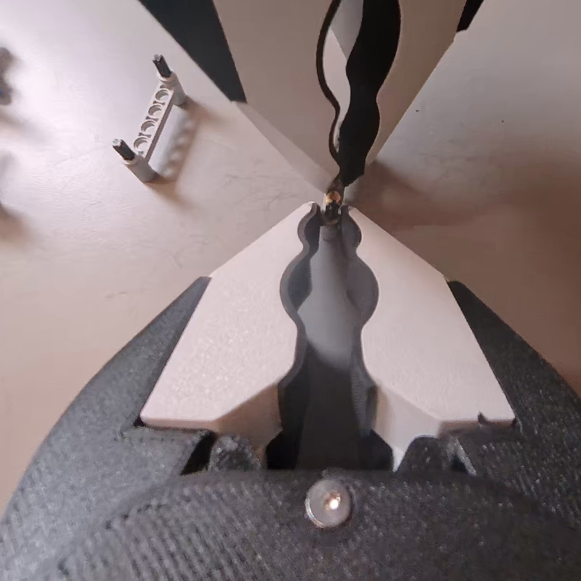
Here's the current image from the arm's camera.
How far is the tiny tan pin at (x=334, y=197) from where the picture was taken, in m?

0.140 meters

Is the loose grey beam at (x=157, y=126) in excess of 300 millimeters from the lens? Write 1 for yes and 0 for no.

0

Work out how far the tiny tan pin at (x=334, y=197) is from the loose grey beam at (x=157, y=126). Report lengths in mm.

80 millimeters

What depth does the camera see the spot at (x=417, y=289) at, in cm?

9.1 centimeters

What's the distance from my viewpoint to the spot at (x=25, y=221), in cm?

16.4 centimeters

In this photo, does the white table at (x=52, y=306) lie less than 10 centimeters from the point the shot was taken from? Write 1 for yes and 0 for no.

0

